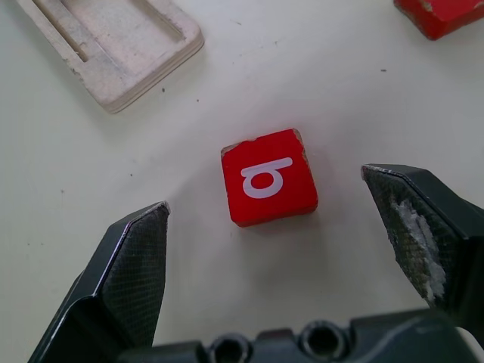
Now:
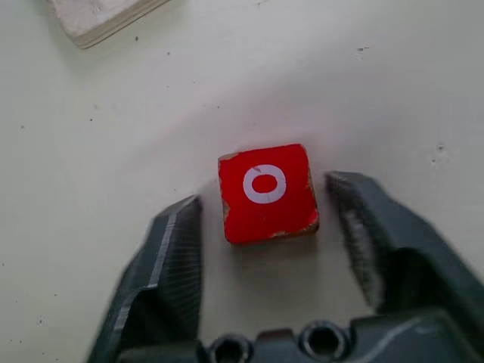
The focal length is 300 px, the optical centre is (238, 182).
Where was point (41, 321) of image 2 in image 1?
out of view
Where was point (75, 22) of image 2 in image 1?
[104, 89]
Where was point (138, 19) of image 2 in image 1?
[165, 77]
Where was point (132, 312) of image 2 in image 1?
on the gripper
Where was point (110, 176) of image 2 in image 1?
hidden
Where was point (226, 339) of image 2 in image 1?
on the gripper
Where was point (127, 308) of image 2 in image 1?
on the gripper
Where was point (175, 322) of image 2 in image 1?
on the gripper
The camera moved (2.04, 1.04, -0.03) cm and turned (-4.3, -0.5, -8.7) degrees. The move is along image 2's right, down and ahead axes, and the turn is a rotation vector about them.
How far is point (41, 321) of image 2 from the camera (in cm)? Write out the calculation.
In image 1: out of view, so can't triangulate
Estimated depth: about 10.3 cm
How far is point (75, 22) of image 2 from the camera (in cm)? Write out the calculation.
In image 1: (104, 89)
Lens distortion: small
With the camera's turn undone = (104, 89) rotated by (4.3, 0.5, 8.7) degrees = (121, 44)
Disparity in x = 121 - 75 = 46 px
Pixels from centre = 121 - 238 = -117 px
Depth = (focal length * move right - pixels from centre * move ahead) / disparity = (300 * 2.04 - (-117) * (-0.03)) / 46 = (612 - 3.51) / 46 = 608.49 / 46 = 13.2 cm
